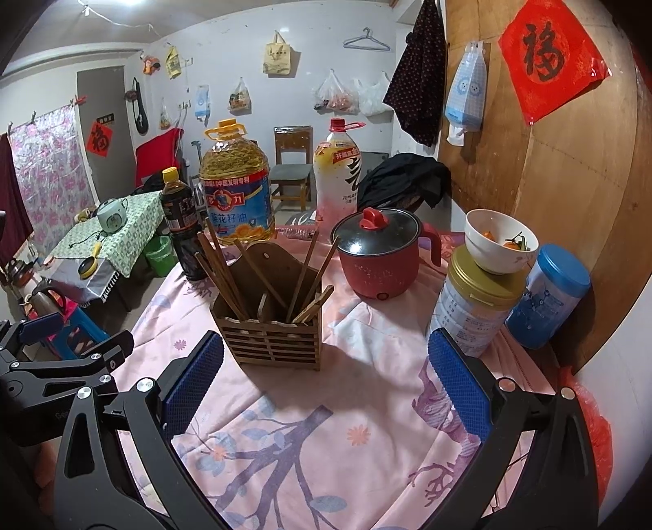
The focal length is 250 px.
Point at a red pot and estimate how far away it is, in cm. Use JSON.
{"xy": [383, 253], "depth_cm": 39.6}
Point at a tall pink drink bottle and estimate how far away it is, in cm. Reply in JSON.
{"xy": [338, 179], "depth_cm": 50.0}
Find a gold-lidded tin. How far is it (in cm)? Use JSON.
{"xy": [473, 302], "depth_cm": 28.9}
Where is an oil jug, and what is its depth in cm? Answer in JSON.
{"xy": [236, 188], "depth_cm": 49.6}
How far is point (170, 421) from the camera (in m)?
0.058
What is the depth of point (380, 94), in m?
1.861
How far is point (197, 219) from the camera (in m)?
0.494
